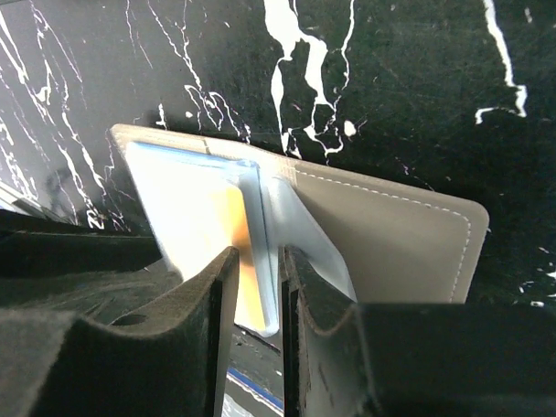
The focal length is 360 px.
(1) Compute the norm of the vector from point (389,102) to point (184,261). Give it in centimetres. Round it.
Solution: 12 cm
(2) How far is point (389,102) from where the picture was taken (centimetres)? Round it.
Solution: The camera is 10 cm from point (389,102).
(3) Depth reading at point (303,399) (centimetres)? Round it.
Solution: 7 cm from the camera.
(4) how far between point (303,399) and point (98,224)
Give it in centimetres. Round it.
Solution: 27 cm or so.
